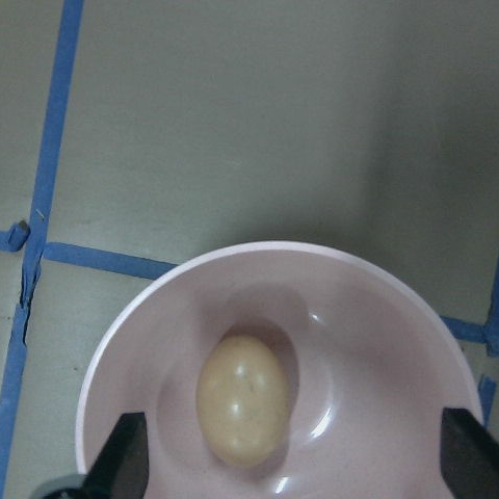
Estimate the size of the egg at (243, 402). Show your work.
True size ~ 5.7 cm
Edge pixels: (243, 335), (243, 467)
Apparent size = 467 - 335 = 132 px
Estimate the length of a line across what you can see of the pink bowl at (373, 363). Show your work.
True size ~ 13.8 cm
Edge pixels: (87, 370), (469, 370)
Apparent size = 469 - 87 = 382 px
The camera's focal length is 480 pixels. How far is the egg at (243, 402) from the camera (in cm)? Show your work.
Depth = focal length * true size / apparent size = 480 * 5.7 / 132 = 20.7 cm
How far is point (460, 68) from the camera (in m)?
0.24
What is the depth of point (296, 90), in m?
0.24
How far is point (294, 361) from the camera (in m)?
0.24
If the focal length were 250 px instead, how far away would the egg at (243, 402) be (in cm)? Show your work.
Depth = focal length * true size / apparent size = 250 * 5.7 / 132 = 10.8 cm
